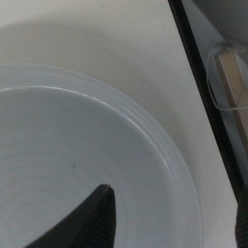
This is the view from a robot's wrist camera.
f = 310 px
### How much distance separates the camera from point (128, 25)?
Roughly 0.179 metres.

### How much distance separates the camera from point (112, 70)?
Roughly 0.180 metres.

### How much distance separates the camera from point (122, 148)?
Roughly 0.183 metres.

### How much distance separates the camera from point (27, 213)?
Roughly 0.186 metres.

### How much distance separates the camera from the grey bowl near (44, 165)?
Roughly 0.185 metres.

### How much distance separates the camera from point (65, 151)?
Roughly 0.184 metres.

